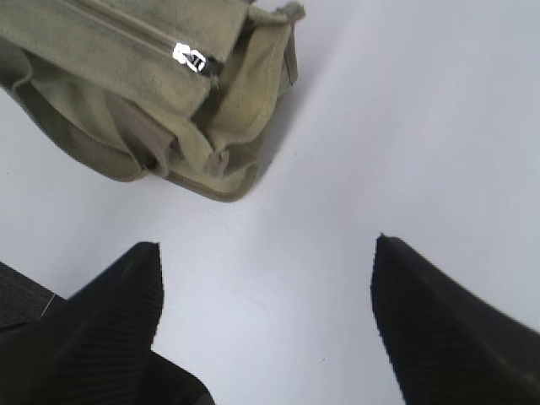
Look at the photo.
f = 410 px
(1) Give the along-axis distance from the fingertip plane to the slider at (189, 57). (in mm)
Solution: 143
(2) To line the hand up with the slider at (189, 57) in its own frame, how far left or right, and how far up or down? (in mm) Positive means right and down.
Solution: [-41, -43]
